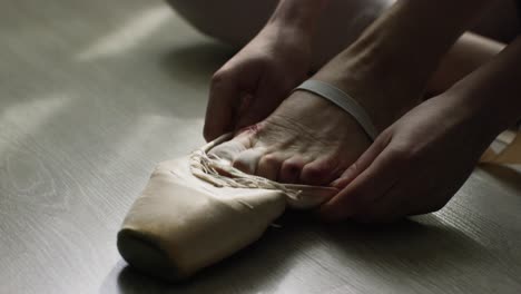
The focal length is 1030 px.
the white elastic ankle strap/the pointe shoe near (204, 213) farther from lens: white elastic ankle strap
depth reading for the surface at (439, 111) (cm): 73
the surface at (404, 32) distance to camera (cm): 81
